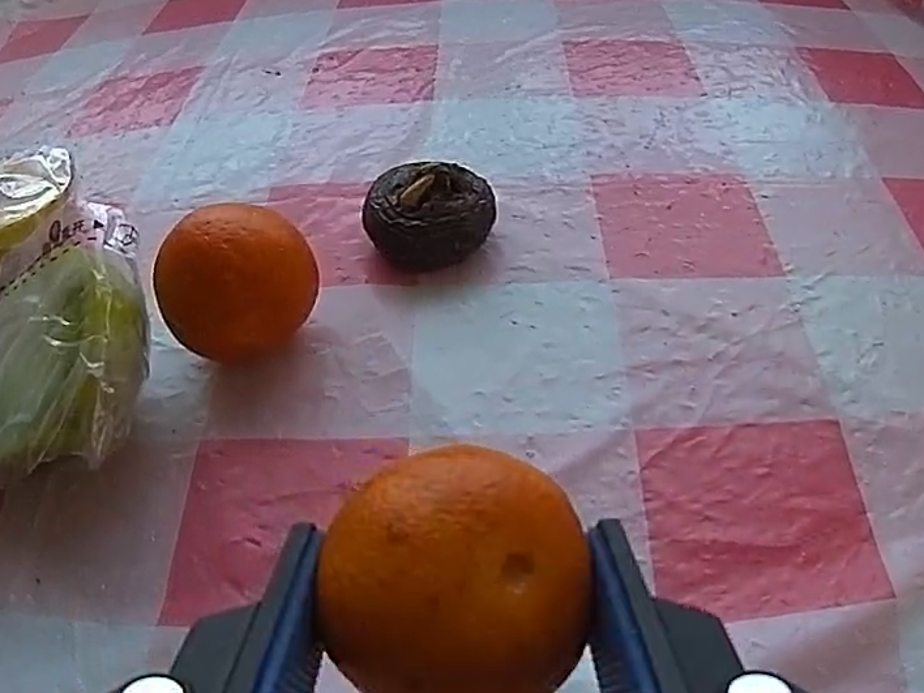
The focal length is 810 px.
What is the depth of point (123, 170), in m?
0.304
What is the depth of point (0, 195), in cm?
24.4
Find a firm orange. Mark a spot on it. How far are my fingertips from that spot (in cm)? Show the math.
Where the fingertips would meet: pixel (466, 570), depth ≈ 12.9 cm
Firm orange: pixel (452, 564), depth ≈ 9.9 cm
Forward = object depth − fingertip depth = 9.9 − 12.9 = -3.0 cm
Right of the fingertips ≈ -0.2 cm
Down from the fingertips ≈ -0.9 cm
Total distance = √(forward² + right² + down²) = √((-3.0)² + (-0.2)² + (-0.9)²) = 3.1 cm
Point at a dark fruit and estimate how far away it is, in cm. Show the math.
Location: (423, 210)
Edges: (363, 217), (495, 217)
Span in the image = 495 − 363 = 132 px
True span ≈ 4.0 cm
Distance from the camera = focal length × true span ÷ span in the image = 810 × 4.0 ÷ 132 = 24.5 cm
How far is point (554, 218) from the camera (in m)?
0.262
